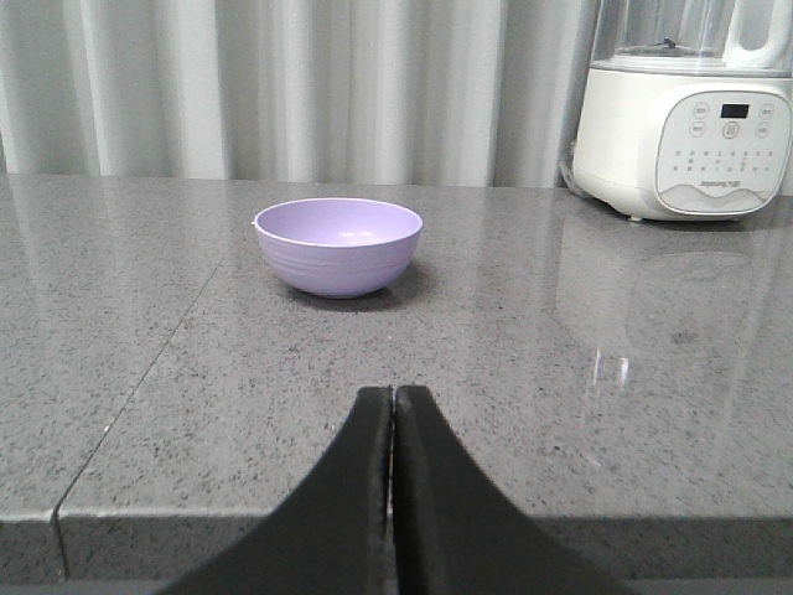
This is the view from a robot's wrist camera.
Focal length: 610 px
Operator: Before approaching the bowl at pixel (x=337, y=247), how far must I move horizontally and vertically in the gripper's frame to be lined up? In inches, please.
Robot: left: 1.5; down: 2.5
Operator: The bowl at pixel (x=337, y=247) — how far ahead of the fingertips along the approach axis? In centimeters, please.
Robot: 30.8
